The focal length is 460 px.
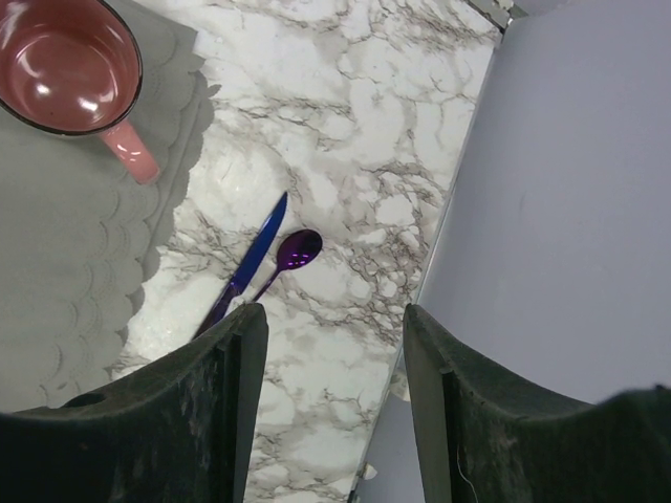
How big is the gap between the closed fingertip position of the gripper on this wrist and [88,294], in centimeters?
33.3

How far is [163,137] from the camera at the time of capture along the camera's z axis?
410mm

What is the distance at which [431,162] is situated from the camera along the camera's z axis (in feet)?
1.868

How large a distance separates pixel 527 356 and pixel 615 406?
0.514 m

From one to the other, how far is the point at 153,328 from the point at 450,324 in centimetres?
36.5

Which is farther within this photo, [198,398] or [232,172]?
[232,172]

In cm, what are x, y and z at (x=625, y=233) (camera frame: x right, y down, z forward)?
(29.0, -1.8, 44.3)

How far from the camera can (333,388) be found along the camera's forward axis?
0.559m

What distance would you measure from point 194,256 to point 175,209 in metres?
0.049

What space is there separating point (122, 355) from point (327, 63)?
0.359 metres

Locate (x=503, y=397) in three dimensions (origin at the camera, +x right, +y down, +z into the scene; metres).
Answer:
(0.027, 0.023, 0.070)

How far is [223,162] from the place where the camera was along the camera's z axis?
17.67 inches

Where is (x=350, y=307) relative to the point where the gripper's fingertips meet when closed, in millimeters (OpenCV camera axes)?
(19, 48, 400)

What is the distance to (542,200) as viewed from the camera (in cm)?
52.9

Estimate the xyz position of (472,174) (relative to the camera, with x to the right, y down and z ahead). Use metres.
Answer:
(0.183, -0.103, 0.602)

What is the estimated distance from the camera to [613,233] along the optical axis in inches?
17.79

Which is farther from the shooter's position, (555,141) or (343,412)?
(343,412)

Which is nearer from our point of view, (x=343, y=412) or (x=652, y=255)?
(x=652, y=255)

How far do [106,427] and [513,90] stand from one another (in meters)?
0.644

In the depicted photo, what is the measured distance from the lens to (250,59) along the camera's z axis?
0.443 meters

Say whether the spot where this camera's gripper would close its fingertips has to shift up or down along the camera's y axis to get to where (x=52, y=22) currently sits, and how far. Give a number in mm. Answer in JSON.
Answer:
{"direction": "up", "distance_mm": 177}

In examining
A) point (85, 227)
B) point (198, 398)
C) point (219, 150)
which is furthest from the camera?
point (219, 150)

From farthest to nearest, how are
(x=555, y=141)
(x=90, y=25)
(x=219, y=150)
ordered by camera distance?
1. (x=555, y=141)
2. (x=219, y=150)
3. (x=90, y=25)

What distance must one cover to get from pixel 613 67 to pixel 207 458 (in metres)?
0.577

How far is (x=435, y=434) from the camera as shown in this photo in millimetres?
90

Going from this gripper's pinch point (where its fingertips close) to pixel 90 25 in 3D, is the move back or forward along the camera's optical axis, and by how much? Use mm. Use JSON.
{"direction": "forward", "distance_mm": 152}

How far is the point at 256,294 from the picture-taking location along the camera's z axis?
48.7 cm
